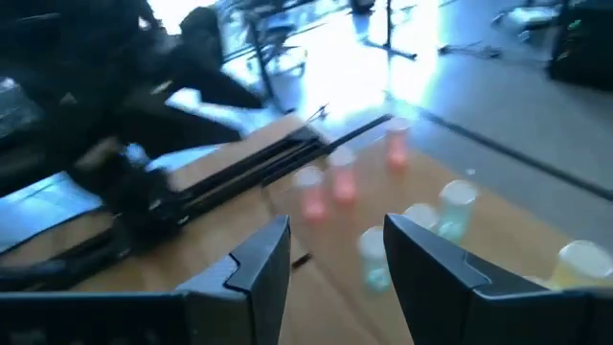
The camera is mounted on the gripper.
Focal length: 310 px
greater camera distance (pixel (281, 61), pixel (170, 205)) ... pixel (281, 61)
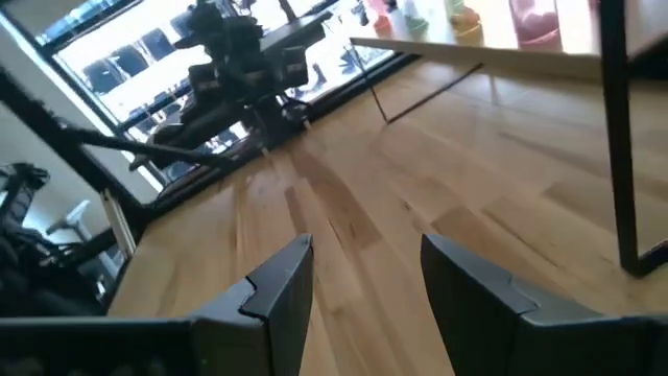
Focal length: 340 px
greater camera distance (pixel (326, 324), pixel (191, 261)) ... pixel (191, 261)
